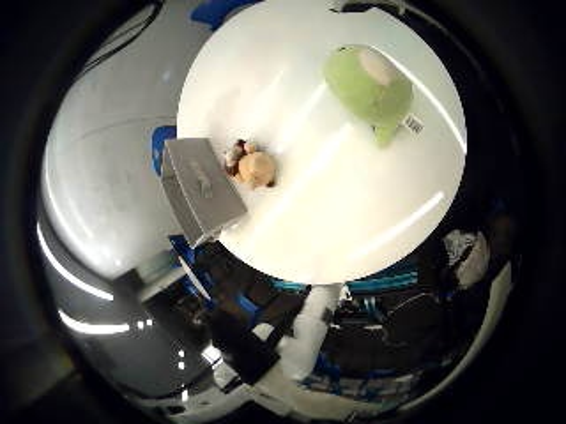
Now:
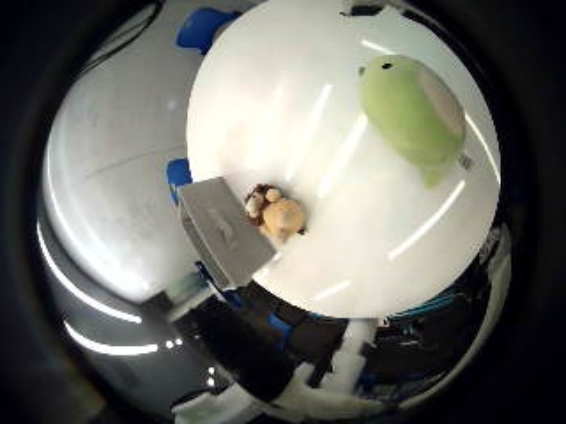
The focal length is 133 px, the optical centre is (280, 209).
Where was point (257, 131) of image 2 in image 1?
[246, 97]
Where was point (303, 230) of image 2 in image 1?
[273, 183]
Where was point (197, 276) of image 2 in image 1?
[169, 254]
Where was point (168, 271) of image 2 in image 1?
[141, 246]
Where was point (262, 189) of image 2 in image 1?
[241, 142]
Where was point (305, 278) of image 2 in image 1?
[271, 236]
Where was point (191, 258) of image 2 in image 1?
[165, 233]
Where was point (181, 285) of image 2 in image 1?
[152, 263]
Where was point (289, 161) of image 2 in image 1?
[268, 122]
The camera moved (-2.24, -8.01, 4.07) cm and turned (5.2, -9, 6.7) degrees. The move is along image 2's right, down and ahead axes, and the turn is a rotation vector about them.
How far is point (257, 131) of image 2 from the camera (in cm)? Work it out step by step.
Match in image 1: (246, 97)
Lens distortion: too large to triangulate
Depth ≈ 27.9 cm
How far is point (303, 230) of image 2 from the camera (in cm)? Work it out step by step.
Match in image 1: (273, 183)
Lens distortion: small
Without the rotation = (273, 183) rotated by (-5.2, 9, -6.7) degrees = (292, 195)
Disparity in y = 195 − 230 = -35 px
Pixels from centre = 195 − 209 = -14 px
Depth = (focal length × move down − pixels from centre × move ahead) / disparity = (133 × (-8.01) − (-14) × 4.07) / (-35) = (-1065.33 − (-56.98)) / (-35) = -1008.35 / (-35) = 28.8 cm
